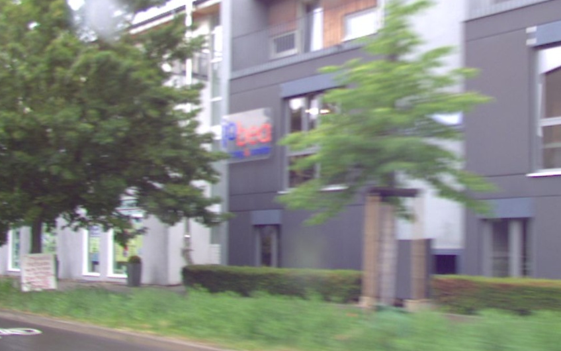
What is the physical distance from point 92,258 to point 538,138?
1913 centimetres

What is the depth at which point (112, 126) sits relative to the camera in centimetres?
1301

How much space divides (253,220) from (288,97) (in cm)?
359

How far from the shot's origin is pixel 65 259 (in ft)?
90.0

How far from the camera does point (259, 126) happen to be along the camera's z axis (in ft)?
64.0

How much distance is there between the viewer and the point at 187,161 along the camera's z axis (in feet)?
46.8

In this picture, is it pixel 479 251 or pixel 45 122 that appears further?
pixel 479 251

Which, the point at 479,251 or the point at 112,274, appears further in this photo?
the point at 112,274

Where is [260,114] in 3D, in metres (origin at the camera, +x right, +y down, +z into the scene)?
(-0.53, -1.69, 19.52)

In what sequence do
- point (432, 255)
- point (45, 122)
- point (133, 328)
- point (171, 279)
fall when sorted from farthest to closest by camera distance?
point (171, 279)
point (432, 255)
point (45, 122)
point (133, 328)

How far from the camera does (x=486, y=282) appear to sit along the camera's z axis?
40.2 ft

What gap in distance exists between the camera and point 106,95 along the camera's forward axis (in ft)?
44.3

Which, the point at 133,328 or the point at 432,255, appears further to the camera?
the point at 432,255

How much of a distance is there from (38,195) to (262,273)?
5.60 m

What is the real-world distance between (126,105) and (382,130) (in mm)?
6645

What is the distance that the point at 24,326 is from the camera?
39.2 feet

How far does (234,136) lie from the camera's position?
66.2ft

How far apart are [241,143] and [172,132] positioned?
6177mm

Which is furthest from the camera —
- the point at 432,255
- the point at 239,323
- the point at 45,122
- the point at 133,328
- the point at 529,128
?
the point at 432,255

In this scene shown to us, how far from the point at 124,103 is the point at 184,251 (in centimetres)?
974

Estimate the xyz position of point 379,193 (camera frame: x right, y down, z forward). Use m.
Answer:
(1.25, 0.22, 8.22)

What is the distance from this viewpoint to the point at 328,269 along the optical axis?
56.0ft

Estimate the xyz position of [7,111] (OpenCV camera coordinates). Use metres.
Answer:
(-5.54, -1.24, 14.68)
